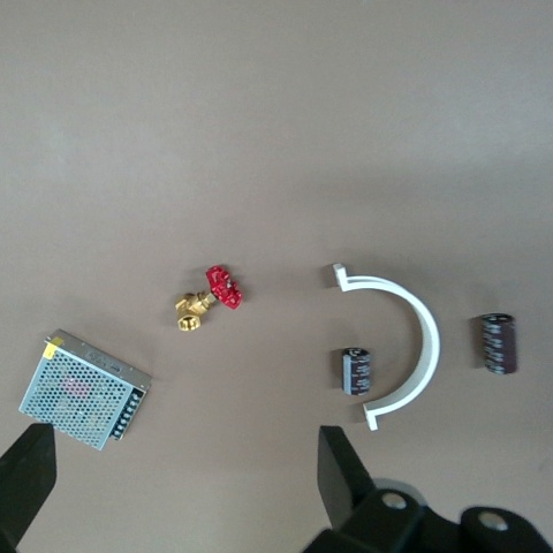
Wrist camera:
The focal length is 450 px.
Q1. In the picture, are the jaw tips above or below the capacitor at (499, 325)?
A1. Below.

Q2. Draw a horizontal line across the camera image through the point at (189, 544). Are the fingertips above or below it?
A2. Above.

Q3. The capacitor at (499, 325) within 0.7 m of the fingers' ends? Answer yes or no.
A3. Yes.

